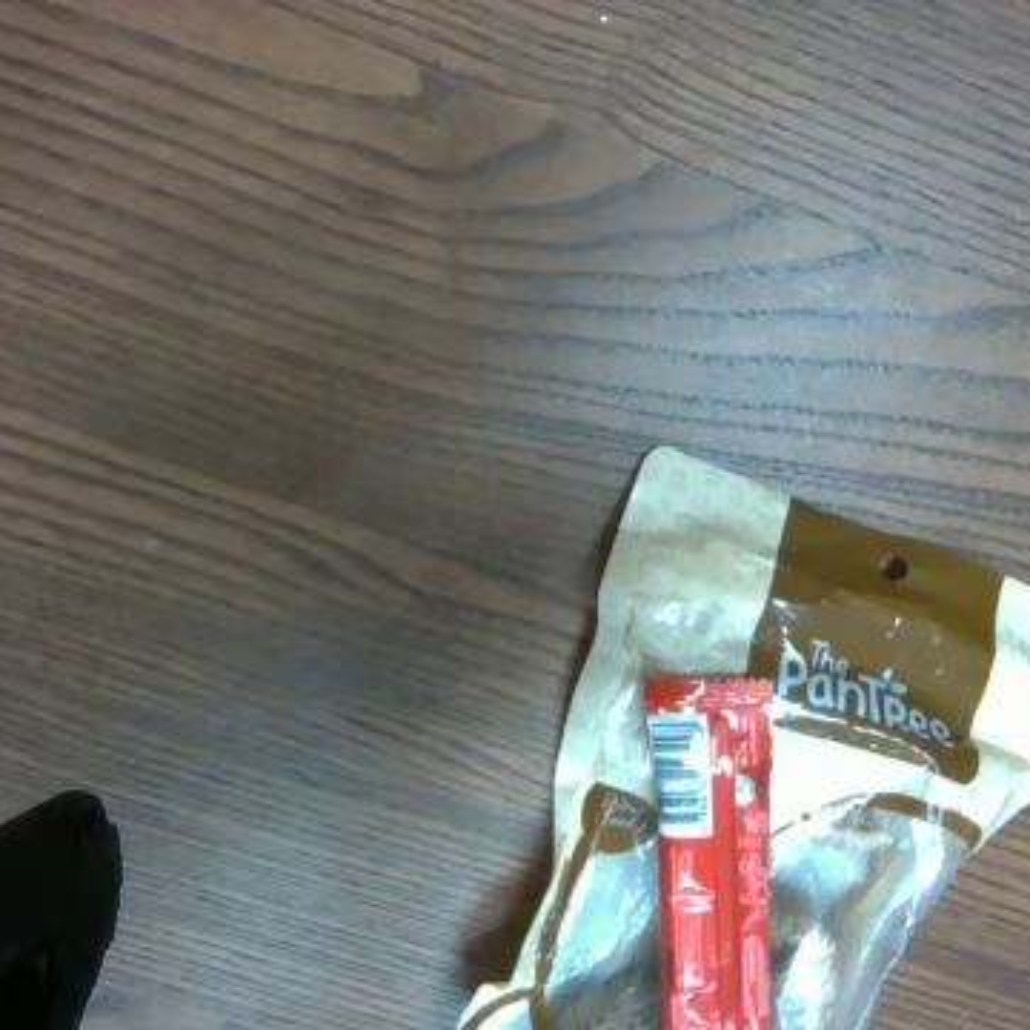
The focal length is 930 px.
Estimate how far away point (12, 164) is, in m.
0.242
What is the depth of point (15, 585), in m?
0.260
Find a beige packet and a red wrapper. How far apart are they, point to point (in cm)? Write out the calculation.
Beige packet: at (931, 662), depth ≈ 25.8 cm
Red wrapper: at (710, 713), depth ≈ 24.5 cm
Gap in the image plane ≈ 6.4 cm
Depth gap = 25.8 − 24.5 = 1.3 cm
Total distance = √(gap in the image plane² + depth gap²) = √(6.4² + 1.3²) = 6.5 cm
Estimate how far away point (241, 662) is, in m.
0.267
